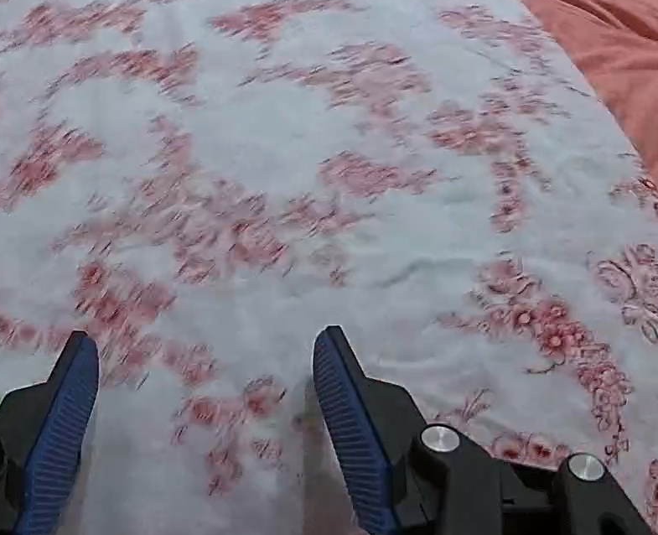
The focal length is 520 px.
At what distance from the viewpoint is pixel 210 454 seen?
12.0 cm

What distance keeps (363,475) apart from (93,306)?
0.091 metres

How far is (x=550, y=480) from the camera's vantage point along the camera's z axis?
8.3 cm

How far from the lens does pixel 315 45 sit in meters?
0.207

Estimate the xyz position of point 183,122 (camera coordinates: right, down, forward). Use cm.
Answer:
(-5.1, -5.2, 17.5)

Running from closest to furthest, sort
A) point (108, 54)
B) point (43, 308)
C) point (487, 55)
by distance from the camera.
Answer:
point (43, 308) < point (108, 54) < point (487, 55)

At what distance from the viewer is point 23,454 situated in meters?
0.071

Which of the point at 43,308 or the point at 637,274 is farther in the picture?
the point at 637,274

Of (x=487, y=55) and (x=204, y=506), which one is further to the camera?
(x=487, y=55)

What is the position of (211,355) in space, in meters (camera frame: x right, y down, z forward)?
(-0.030, 0.023, 0.133)

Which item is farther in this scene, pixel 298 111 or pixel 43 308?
pixel 298 111

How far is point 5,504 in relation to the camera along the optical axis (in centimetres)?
6.1

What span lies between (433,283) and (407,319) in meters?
0.015

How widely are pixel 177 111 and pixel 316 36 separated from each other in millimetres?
75

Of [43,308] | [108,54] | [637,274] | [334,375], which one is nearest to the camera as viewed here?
[334,375]

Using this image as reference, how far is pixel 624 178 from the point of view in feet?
0.613

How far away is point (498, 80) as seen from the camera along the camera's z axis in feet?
0.682

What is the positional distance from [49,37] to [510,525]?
0.824 ft

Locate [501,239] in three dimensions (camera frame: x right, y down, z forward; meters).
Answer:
(0.057, -0.008, 0.164)

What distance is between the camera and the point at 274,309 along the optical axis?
142mm

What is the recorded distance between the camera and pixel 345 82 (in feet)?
0.640

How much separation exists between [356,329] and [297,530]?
5.6 cm

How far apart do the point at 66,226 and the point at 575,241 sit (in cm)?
17.0
